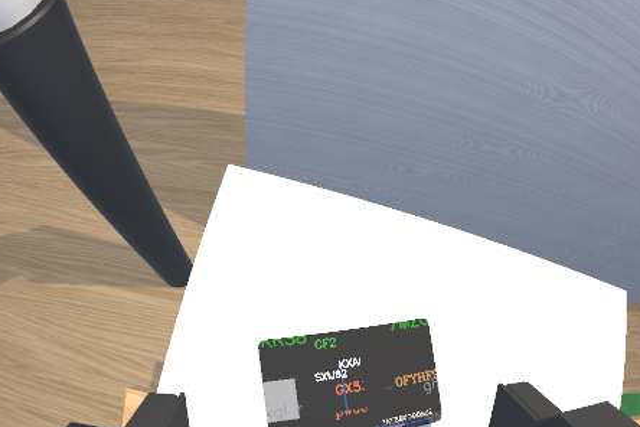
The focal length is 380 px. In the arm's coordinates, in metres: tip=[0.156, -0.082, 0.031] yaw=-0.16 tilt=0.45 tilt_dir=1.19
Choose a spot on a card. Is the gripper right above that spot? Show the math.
Card: pixel (349, 384)
Where the gripper would land: (322, 408)
Gap right in the image ≈ 0.013 m
Gap up in the image ≈ 0.011 m
Image right, in the arm's axes = (cos(yaw), sin(yaw)) = (cos(-0.16), sin(-0.16)) = (0.987, -0.159)
Image up, in the arm's axes = (-sin(yaw), cos(yaw)) = (0.159, 0.987)
Move = gap right × image right + gap up × image up = 0.013 × (0.987, -0.159) + 0.011 × (0.159, 0.987) = (0.015, 0.009) m
New position = tip + move = (0.156, -0.082) + (0.015, 0.009) = (0.171, -0.073) m
Length of the move = √(0.015² + 0.009²) = 0.017 m
Lined up (within 0.02 m)? 0.017 < 0.02, so yes
